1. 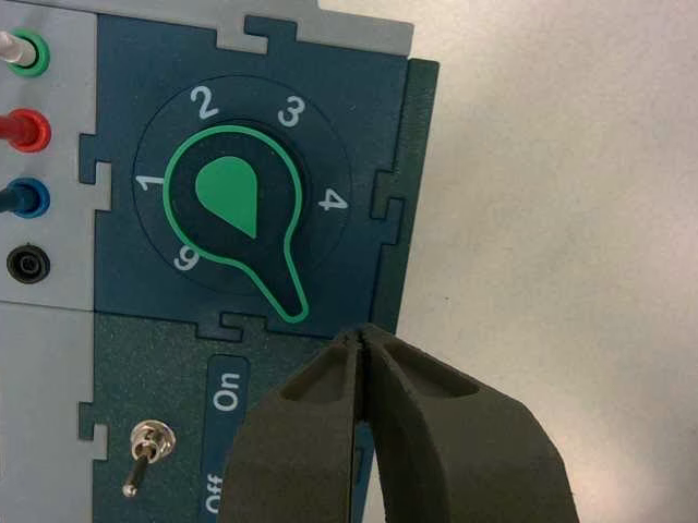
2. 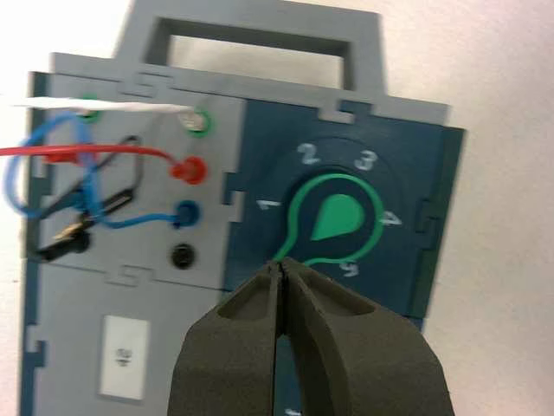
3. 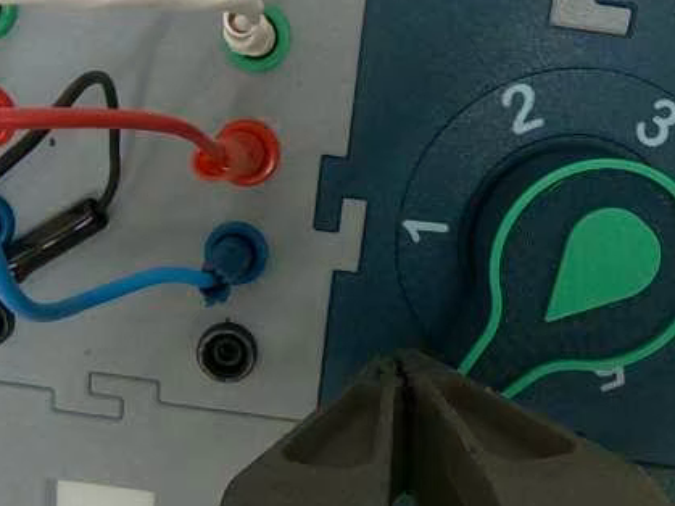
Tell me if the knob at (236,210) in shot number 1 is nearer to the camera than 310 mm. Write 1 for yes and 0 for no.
1
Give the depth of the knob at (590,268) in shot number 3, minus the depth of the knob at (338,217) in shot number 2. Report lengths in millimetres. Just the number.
-42
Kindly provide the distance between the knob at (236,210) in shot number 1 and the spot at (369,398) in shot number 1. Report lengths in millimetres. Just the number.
66
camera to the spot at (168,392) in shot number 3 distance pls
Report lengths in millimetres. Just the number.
163
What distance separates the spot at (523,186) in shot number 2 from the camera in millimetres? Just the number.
281
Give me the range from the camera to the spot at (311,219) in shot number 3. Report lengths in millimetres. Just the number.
152
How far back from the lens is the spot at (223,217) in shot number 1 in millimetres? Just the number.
141
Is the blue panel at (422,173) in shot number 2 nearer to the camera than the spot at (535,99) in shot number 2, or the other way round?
blue panel at (422,173) in shot number 2
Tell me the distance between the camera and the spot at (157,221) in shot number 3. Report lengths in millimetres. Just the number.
154
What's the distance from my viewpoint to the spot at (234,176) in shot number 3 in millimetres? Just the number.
147
